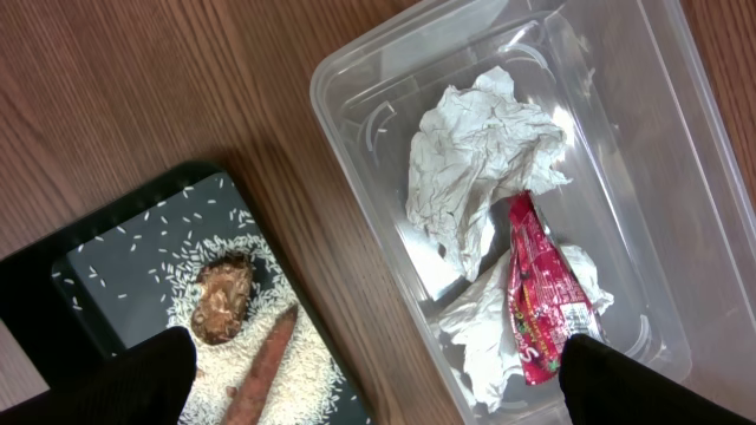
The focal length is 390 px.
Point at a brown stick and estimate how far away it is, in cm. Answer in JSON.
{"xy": [255, 381], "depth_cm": 28.8}
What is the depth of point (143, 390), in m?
0.075
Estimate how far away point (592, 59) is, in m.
0.282
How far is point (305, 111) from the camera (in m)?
0.291
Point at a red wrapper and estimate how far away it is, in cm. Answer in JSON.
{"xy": [552, 313], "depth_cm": 27.3}
